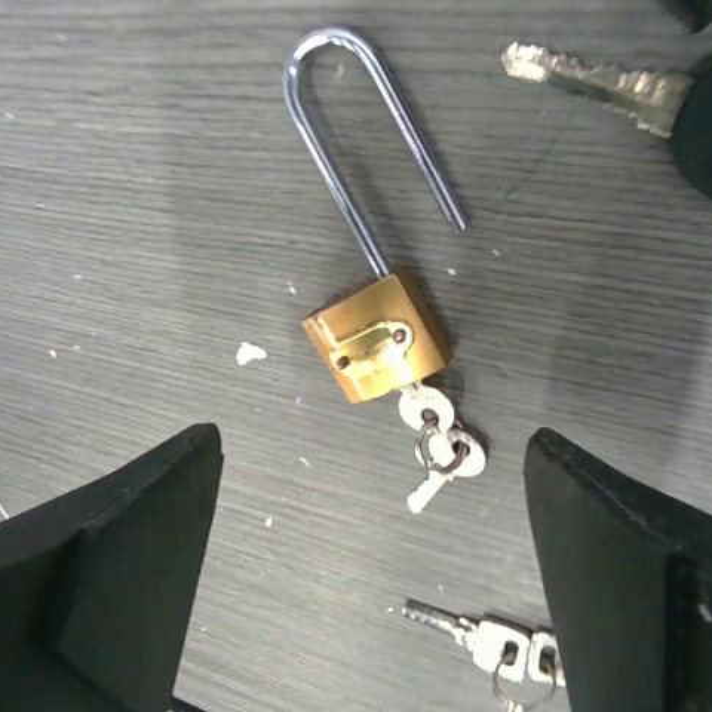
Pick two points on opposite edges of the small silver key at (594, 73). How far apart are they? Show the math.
Physical size: about 3.3 cm
Edges: (519, 43), (680, 108)
Apparent size = sqrt((680 - 519)^2 + (108 - 43)^2) = 174 px
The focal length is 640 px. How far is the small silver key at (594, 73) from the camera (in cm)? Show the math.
Depth = focal length * physical size / apparent size = 640 * 3.3 / 174 = 12.1 cm
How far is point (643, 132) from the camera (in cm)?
12.5
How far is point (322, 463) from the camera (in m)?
0.195
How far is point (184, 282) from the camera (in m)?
0.185
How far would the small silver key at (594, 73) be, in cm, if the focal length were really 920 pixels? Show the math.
Depth = focal length * physical size / apparent size = 920 * 3.3 / 174 = 17.4 cm
